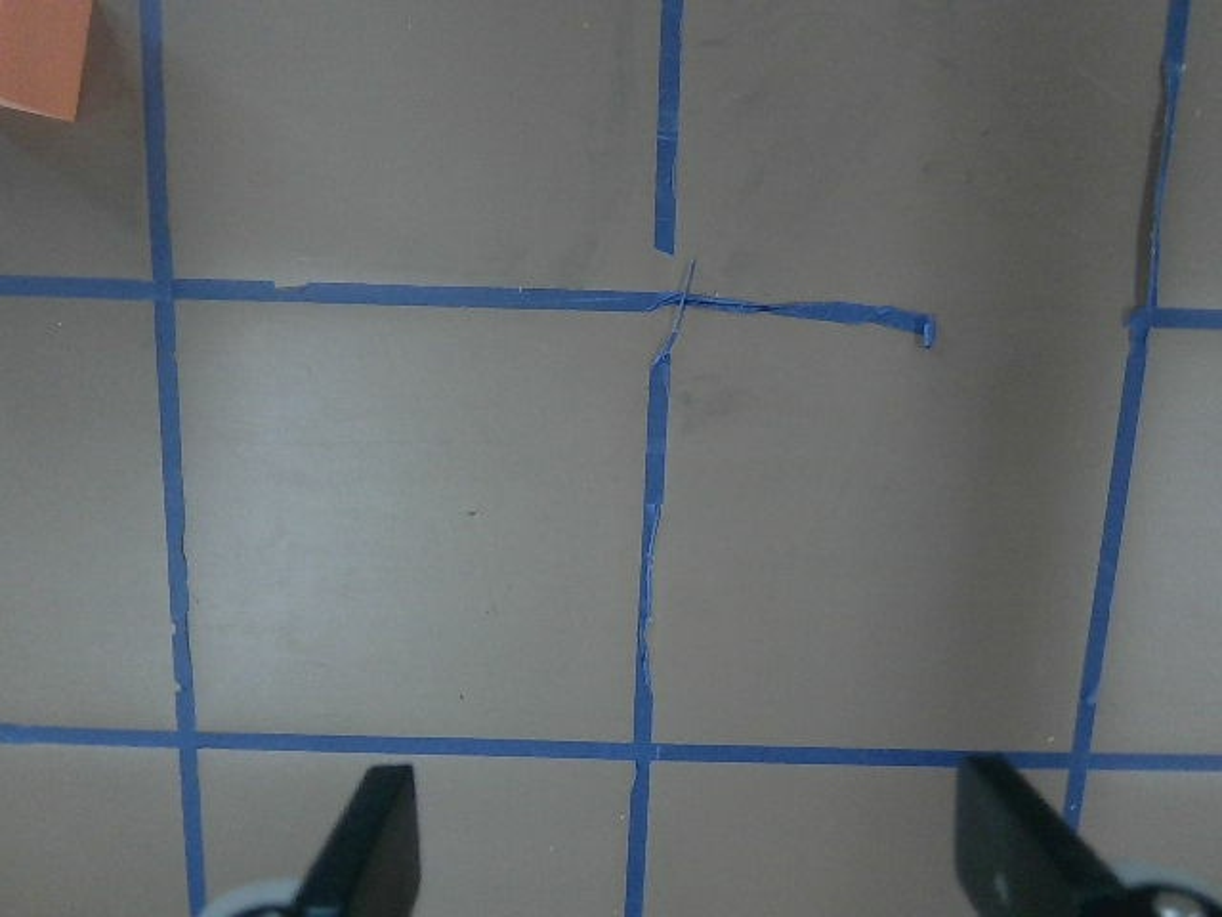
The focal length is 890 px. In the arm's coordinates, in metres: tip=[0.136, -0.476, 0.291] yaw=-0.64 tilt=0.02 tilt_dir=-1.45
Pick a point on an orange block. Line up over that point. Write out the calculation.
Orange block: pixel (44, 33)
Going straight down, the gripper lands at: (636, 507)
Offset right in the picture ≈ -0.255 m
Offset up in the picture ≈ 0.222 m
Picture right, in the arm's axes = (cos(yaw), sin(yaw)) = (cos(-0.64), sin(-0.64)) = (0.802, -0.597)
Picture up, in the arm's axes = (-sin(yaw), cos(yaw)) = (0.597, 0.802)
Move = offset right · picture right + offset up · picture up = -0.255 · (0.802, -0.597) + 0.222 · (0.597, 0.802) = (-0.072, 0.330) m
New position = tip + move = (0.136, -0.476) + (-0.072, 0.330) = (0.064, -0.146) m
Length of the move = √((-0.072)² + 0.330²) = 0.338 m
Lined up before the move (within 0.02 m)? 0.338 ≥ 0.02, so no
